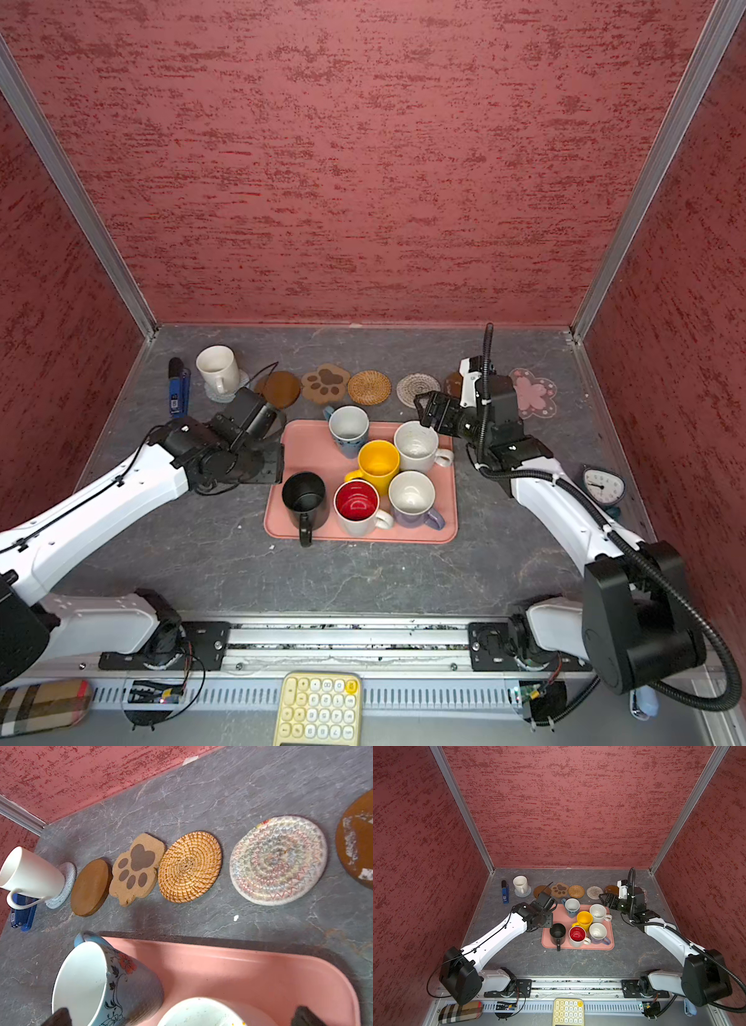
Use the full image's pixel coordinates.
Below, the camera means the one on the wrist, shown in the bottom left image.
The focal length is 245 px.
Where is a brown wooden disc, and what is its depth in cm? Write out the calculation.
Pixel: (91, 887)
Edge pixels: (81, 916), (101, 858)
Size in the image = √((101 - 81)² + (916 - 858)²) = 61 px
Physical size ≈ 11.1 cm
Depth = focal length × physical size / size in the image = 245 × 11.1 / 61 = 44.6 cm
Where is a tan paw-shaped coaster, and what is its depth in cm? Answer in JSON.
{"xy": [135, 869], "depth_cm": 41.7}
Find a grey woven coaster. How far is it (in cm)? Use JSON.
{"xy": [67, 883], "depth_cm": 53.3}
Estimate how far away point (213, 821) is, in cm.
36.4
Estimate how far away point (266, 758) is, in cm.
34.9
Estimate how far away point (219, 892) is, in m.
0.313
